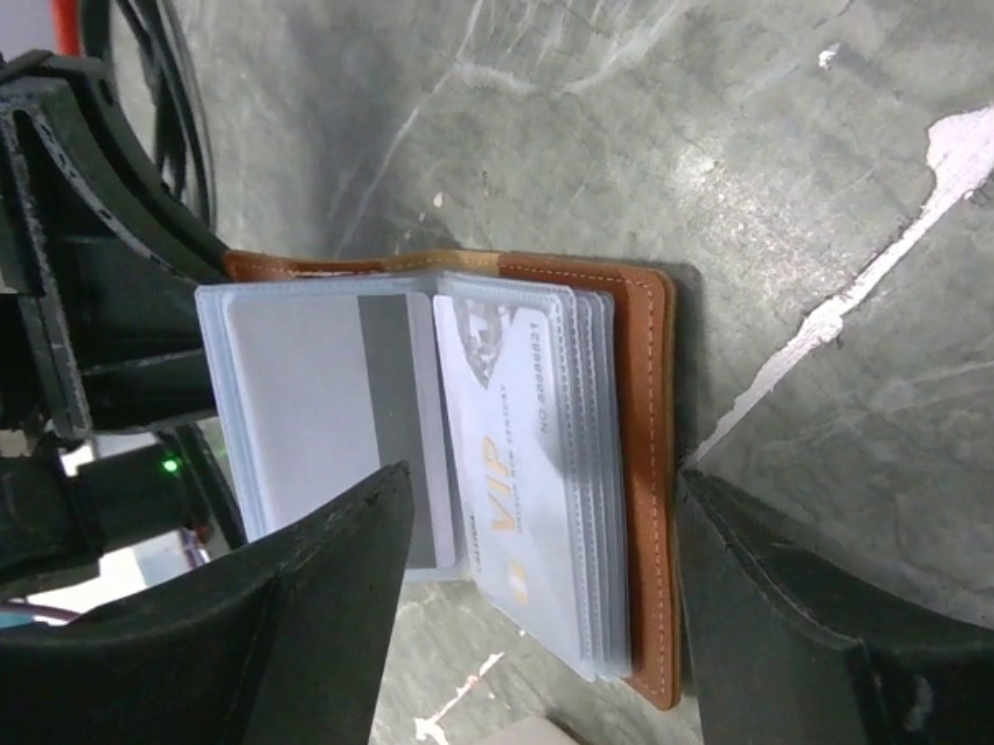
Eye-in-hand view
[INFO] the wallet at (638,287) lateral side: right
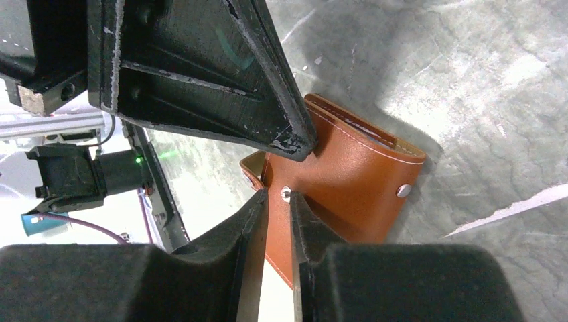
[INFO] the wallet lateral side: right
